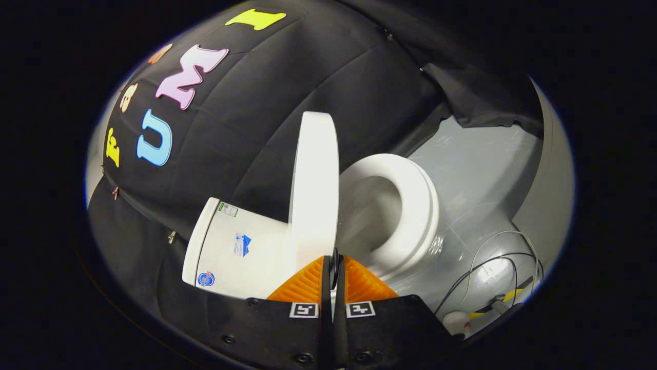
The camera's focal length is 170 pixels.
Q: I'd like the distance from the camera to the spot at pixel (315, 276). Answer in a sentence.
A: The z-distance from the camera to the spot at pixel (315, 276) is 106 mm.
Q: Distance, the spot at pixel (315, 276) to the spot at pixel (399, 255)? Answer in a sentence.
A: The direct distance between the spot at pixel (315, 276) and the spot at pixel (399, 255) works out to 181 mm.
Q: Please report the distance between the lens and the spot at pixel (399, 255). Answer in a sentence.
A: The spot at pixel (399, 255) has a depth from the camera of 235 mm.
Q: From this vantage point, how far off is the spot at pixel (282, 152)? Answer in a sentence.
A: The spot at pixel (282, 152) lies at roughly 678 mm from the camera.
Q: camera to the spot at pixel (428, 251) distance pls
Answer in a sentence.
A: The camera sees the spot at pixel (428, 251) at a depth of 230 mm.
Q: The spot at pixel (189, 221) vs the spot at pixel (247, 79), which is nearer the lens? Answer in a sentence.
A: Of the two, the spot at pixel (189, 221) and the spot at pixel (247, 79), the one nearest the camera is the spot at pixel (247, 79).
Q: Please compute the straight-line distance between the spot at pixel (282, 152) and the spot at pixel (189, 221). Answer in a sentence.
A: The segment joining the spot at pixel (282, 152) and the spot at pixel (189, 221) has a length of 800 mm.
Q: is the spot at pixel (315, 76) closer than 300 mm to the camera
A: No.
